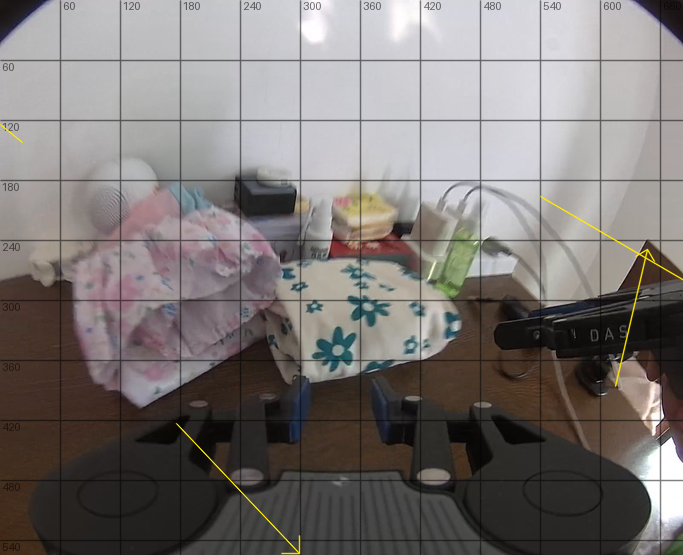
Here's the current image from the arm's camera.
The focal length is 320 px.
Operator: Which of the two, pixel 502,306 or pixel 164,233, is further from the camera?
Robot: pixel 502,306
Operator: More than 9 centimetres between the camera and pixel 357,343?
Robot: Yes
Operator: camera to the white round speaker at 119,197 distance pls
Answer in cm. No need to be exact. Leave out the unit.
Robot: 23
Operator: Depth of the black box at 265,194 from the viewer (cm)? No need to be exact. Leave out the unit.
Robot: 31
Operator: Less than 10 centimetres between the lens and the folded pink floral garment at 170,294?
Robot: No
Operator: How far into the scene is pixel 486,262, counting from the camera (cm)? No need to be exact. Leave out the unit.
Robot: 44
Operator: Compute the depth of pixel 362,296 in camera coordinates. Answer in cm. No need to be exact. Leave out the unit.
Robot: 25
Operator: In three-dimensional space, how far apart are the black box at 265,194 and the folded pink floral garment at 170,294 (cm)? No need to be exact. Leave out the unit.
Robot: 17
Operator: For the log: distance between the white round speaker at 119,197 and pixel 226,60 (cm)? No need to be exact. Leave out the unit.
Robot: 18
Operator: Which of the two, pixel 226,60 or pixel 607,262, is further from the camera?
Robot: pixel 607,262
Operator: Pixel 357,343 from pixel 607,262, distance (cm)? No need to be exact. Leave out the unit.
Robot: 114
